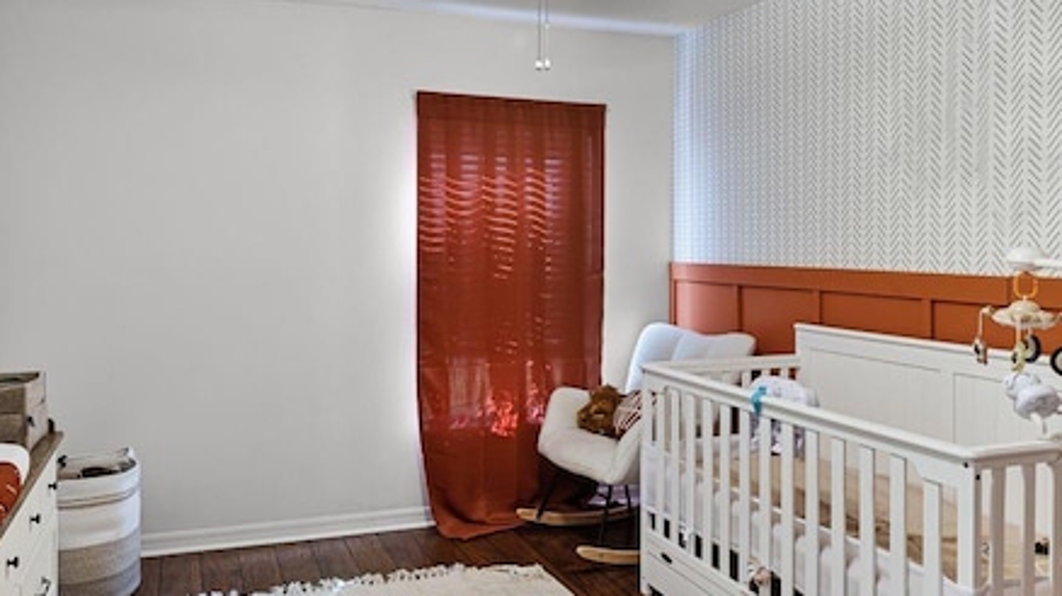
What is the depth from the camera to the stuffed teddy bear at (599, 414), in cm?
357.4
